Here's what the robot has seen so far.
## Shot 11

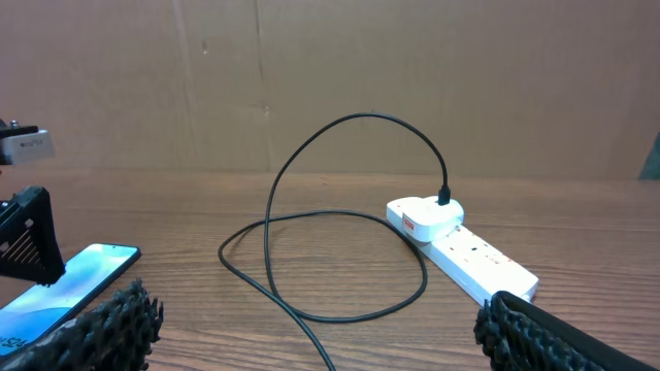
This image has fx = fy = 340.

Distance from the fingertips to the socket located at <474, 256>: 31cm.
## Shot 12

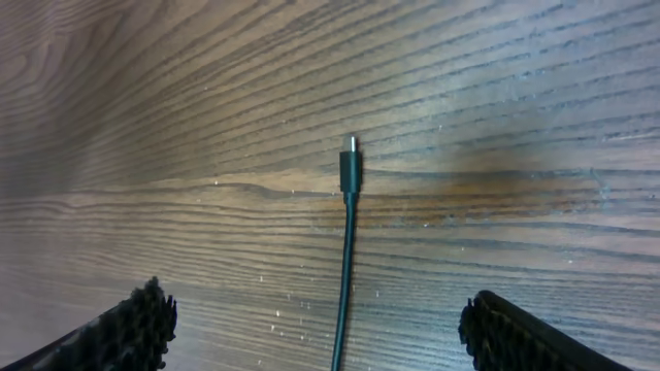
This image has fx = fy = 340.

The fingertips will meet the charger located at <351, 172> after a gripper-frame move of 1cm to the right, 1cm up and 8cm forward.
